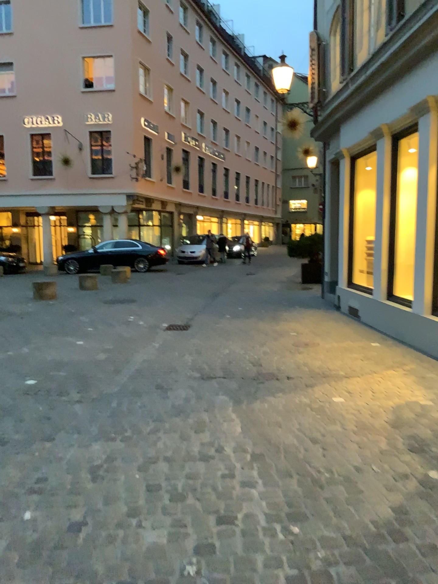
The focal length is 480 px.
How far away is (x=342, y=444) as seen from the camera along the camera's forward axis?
2957mm

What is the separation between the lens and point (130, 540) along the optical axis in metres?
2.07

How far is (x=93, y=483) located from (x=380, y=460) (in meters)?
1.59

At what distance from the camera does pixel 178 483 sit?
100.0 inches

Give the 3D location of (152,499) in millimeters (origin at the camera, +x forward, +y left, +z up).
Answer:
(2395, 323, -1059)

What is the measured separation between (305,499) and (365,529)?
33 centimetres

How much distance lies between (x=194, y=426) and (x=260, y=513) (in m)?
1.14

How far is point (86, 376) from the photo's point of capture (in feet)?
15.2

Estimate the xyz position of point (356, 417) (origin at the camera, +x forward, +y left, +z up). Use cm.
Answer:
(340, -97, -93)

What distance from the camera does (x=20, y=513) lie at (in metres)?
2.29

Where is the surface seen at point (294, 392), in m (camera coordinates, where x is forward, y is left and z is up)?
(4.00, -0.63, -0.88)

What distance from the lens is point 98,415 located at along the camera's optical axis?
3.62 meters

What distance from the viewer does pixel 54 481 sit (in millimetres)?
2605

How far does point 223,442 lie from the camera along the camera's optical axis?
9.96 ft

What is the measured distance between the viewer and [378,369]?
15.1 feet

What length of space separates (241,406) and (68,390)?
5.20ft
